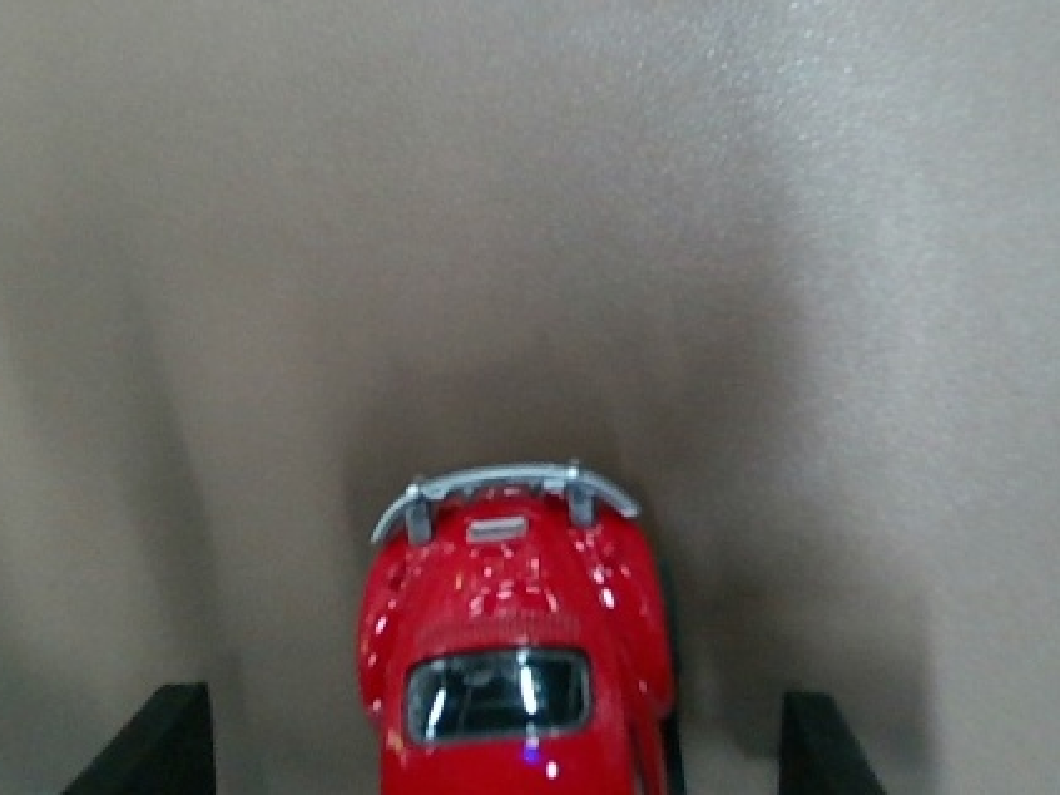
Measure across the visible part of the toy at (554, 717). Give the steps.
Real size ≈ 4.0 cm
Edges: (380, 735), (672, 705)
Size in pixels = √((672 - 380)² + (735 - 705)²) = 294 px
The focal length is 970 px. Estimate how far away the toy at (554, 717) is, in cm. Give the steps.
Depth = focal length × real size / size in pixels = 970 × 4.0 / 294 = 13.2 cm
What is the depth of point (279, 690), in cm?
15.9
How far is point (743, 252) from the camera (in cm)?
14.4
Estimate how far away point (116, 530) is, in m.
0.157
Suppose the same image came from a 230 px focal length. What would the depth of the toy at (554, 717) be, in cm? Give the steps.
Depth = focal length × real size / size in pixels = 230 × 4.0 / 294 = 3.1 cm
